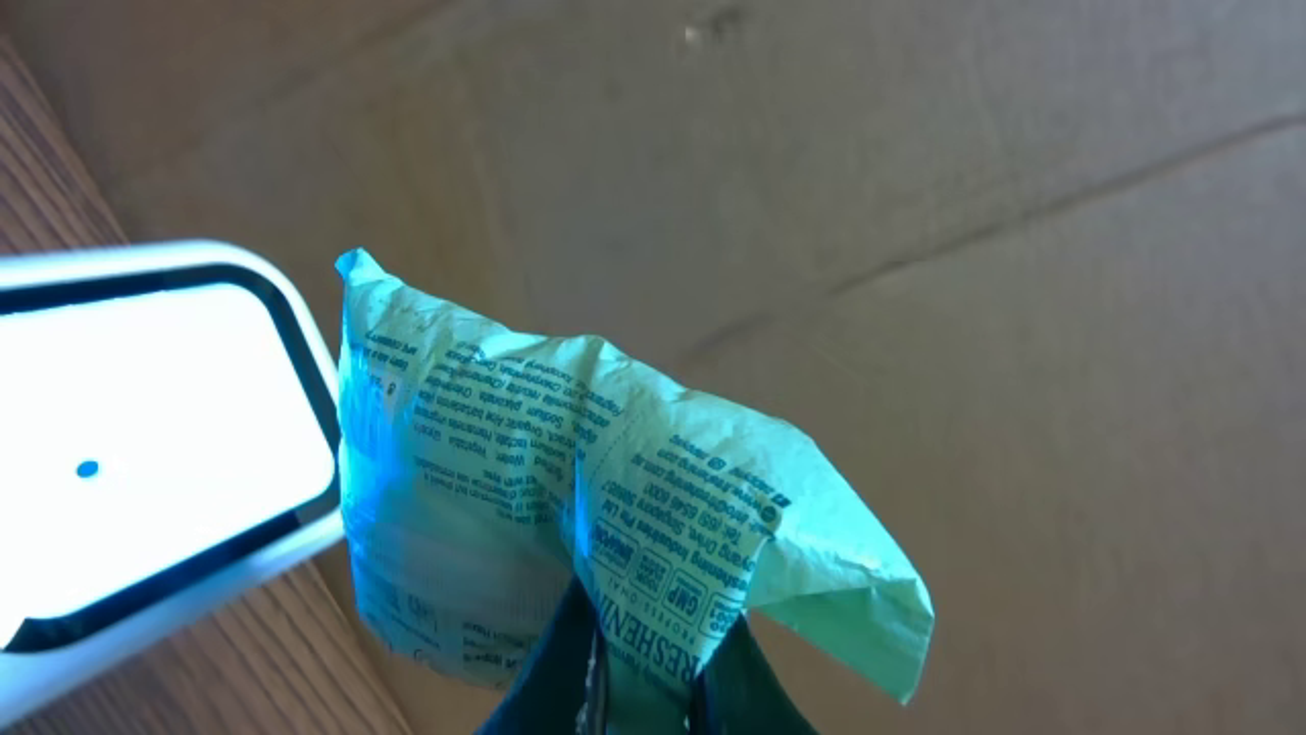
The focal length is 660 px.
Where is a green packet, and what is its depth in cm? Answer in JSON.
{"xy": [541, 466], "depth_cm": 8.9}
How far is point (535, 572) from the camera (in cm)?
9.3
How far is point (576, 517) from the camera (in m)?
0.085
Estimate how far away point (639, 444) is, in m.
0.083
